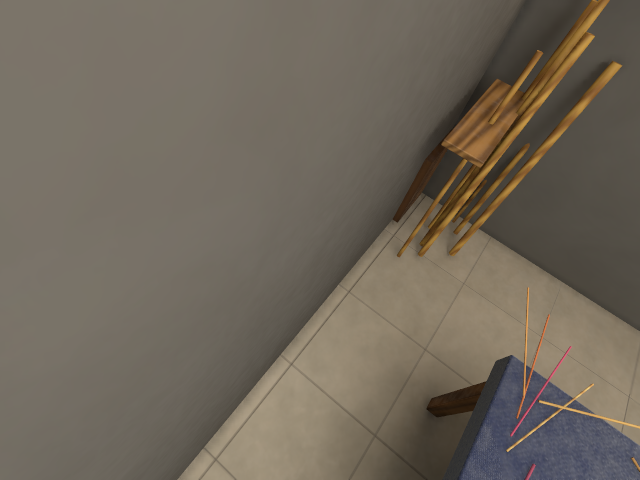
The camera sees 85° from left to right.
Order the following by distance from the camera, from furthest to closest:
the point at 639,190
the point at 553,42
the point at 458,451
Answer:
the point at 639,190 > the point at 553,42 > the point at 458,451

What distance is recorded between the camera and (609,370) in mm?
1906

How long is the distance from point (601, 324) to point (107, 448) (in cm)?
249.6

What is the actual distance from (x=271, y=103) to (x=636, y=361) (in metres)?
2.556

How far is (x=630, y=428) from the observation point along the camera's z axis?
5.775 ft

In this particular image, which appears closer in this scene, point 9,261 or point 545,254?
point 9,261

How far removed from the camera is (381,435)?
1598mm

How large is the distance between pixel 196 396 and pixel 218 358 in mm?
138

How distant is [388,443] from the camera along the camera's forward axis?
158.5cm

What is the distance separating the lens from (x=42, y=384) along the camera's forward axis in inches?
13.85

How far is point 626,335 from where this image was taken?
6.668 feet

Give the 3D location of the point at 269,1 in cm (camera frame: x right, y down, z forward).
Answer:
(-4.3, -20.2, 29.4)

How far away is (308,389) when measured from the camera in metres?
1.658

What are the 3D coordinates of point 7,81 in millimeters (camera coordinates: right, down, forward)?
(-163, -83, 181)

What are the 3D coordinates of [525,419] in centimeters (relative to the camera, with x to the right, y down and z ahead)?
(61.6, 53.8, 104.2)

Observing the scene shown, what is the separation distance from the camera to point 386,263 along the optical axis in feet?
6.797

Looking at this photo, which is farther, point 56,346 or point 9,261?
point 56,346

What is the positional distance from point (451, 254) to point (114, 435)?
1.936 meters

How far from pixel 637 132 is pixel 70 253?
197.8cm

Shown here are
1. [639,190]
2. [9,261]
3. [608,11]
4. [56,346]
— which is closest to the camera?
[9,261]

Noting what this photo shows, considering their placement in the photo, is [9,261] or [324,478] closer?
[9,261]

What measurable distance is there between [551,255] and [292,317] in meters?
1.687

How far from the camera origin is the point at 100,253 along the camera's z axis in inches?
12.16
